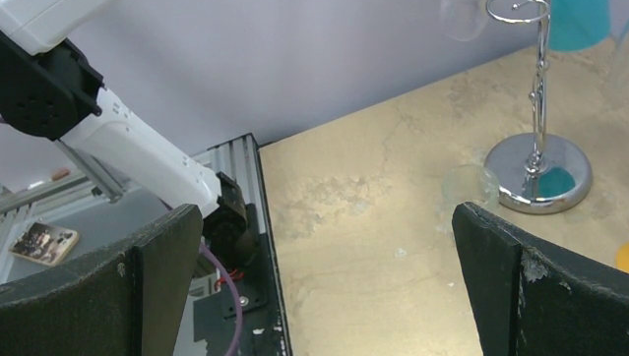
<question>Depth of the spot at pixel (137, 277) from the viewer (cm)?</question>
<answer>10.2 cm or so.</answer>
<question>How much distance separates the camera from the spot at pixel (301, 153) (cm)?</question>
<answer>Somewhere near 81.8 cm.</answer>
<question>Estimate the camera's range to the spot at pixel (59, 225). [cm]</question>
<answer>About 89.0 cm from the camera.</answer>
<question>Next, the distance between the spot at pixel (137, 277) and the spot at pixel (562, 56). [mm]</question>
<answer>Approximately 882 mm.</answer>
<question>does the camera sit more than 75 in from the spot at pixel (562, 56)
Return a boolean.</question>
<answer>False</answer>
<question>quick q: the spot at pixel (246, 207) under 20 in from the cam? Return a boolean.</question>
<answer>False</answer>
